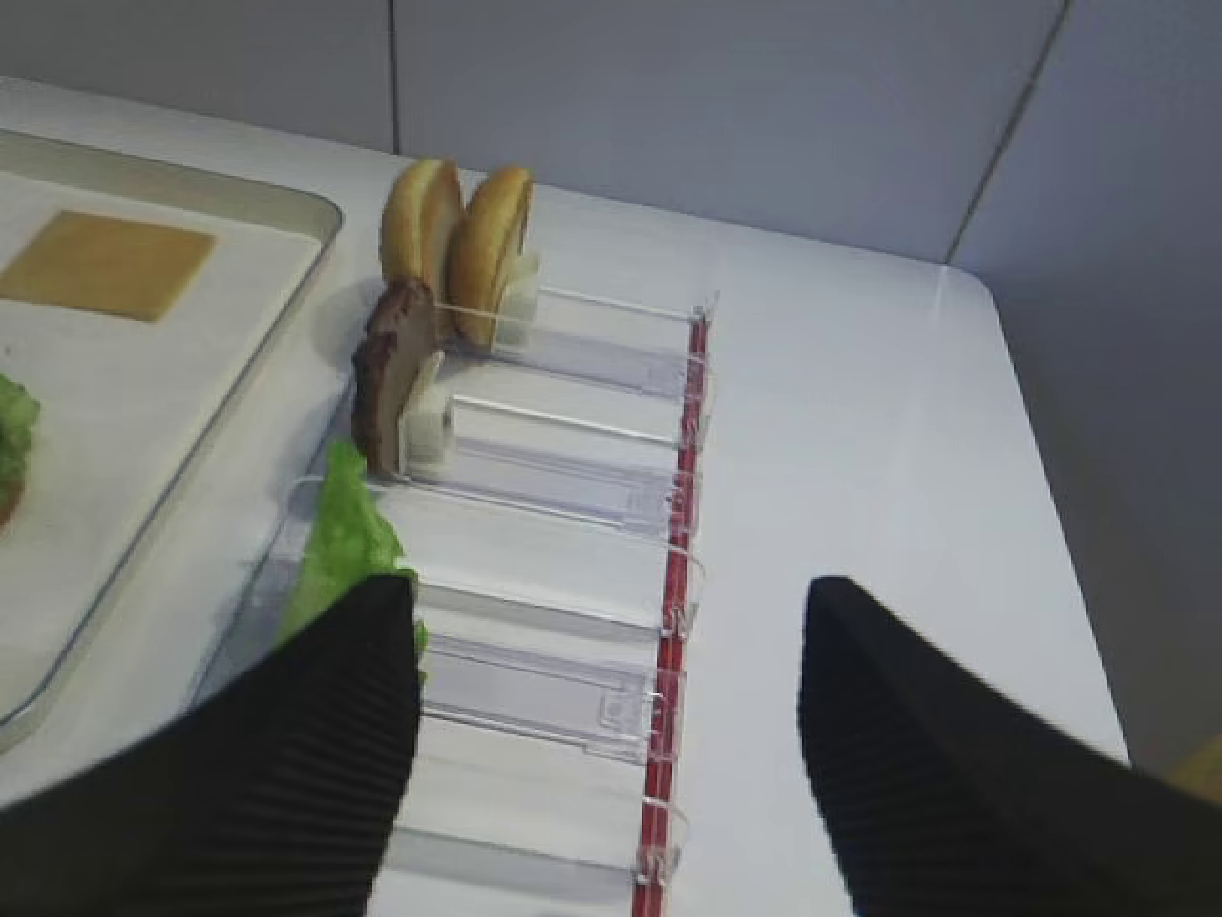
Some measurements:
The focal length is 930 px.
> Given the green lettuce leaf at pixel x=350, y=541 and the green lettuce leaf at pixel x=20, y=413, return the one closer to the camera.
green lettuce leaf at pixel x=350, y=541
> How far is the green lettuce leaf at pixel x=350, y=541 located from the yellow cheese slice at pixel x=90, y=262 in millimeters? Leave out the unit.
329
